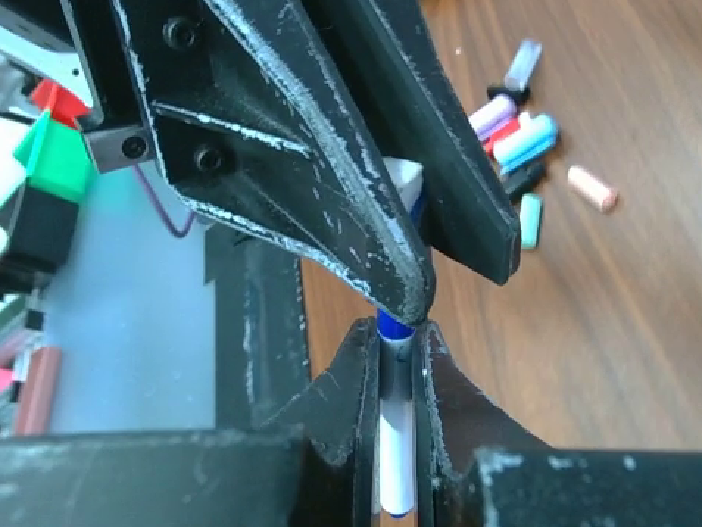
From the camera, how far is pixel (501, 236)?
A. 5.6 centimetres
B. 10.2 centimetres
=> B
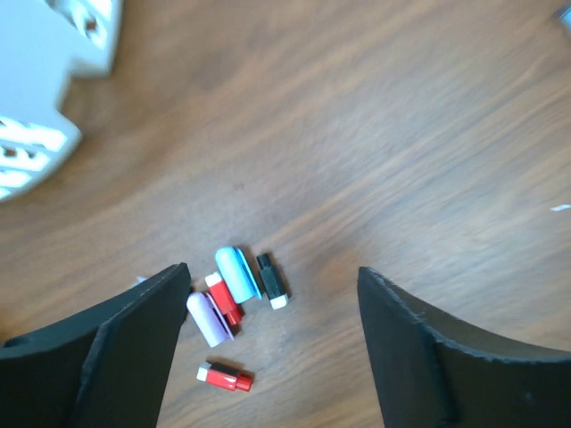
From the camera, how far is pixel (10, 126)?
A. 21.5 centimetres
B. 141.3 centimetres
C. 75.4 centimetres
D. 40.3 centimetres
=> A
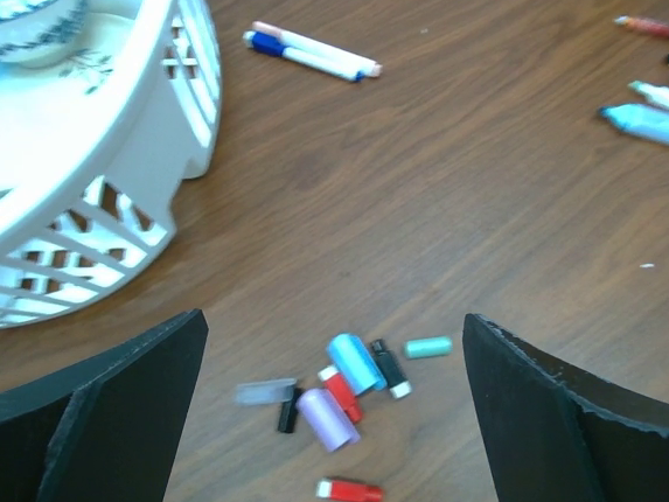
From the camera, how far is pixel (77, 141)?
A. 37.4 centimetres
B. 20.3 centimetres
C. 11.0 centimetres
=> B
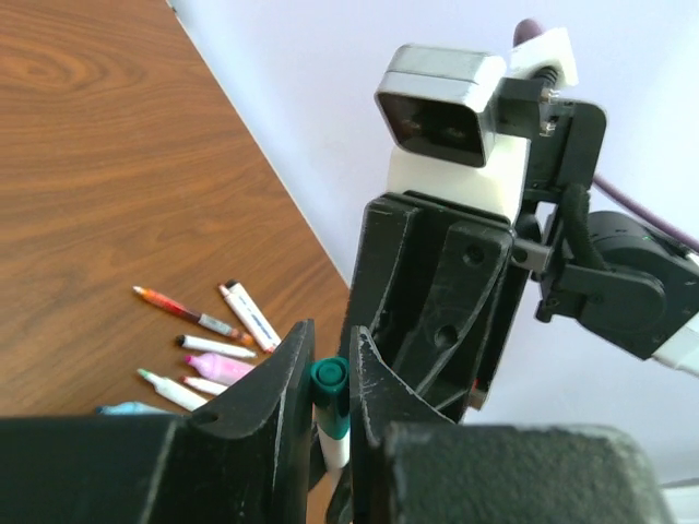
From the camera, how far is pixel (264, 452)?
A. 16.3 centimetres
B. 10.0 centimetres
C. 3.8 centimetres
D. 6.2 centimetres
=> D
